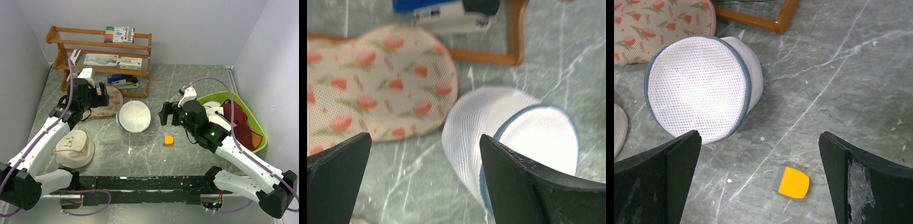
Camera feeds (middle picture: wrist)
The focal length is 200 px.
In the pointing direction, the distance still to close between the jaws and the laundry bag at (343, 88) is 0.120 m.
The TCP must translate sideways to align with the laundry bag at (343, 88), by 0.120 m to the left.
